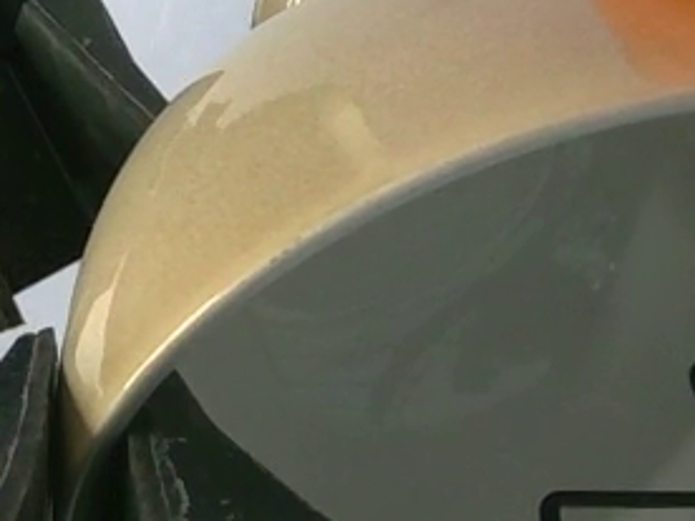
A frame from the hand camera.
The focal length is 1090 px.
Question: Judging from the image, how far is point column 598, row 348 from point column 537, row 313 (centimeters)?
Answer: approx. 1.1cm

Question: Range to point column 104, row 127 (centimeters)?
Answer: approx. 21.3cm

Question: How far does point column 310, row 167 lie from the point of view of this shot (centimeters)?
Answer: approx. 10.2cm

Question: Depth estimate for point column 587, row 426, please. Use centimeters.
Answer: approx. 18.7cm

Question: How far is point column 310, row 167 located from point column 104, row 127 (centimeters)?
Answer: approx. 12.1cm

